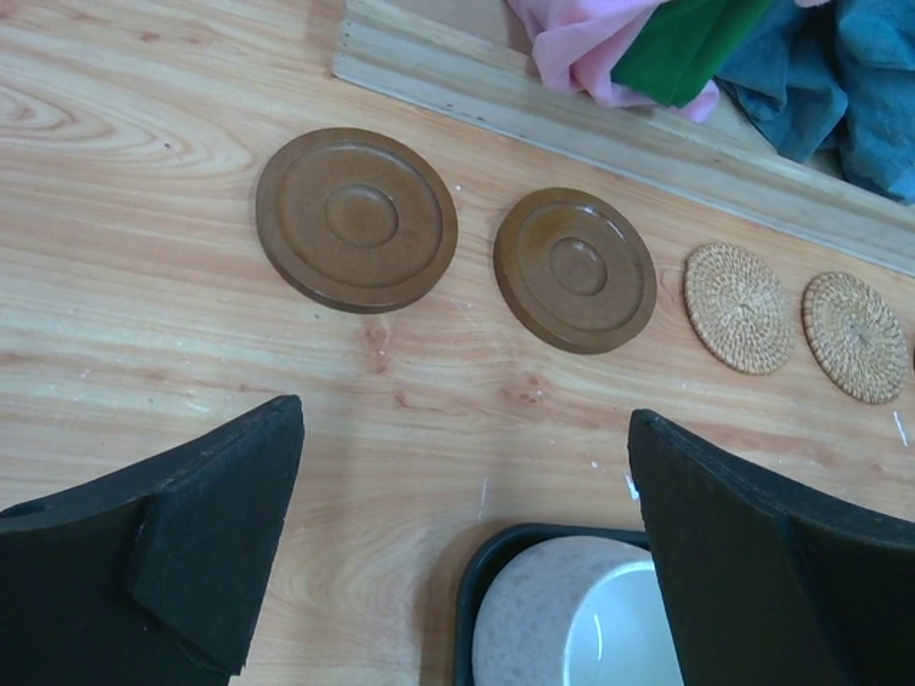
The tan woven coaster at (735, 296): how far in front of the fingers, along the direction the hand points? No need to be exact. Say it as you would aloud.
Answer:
Twenty centimetres.
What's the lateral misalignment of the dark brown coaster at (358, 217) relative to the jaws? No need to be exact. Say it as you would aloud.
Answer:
Left by six centimetres.
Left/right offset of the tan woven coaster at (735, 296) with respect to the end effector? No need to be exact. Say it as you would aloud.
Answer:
Right by nineteen centimetres.
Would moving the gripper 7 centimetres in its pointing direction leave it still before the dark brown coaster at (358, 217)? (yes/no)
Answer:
Yes.
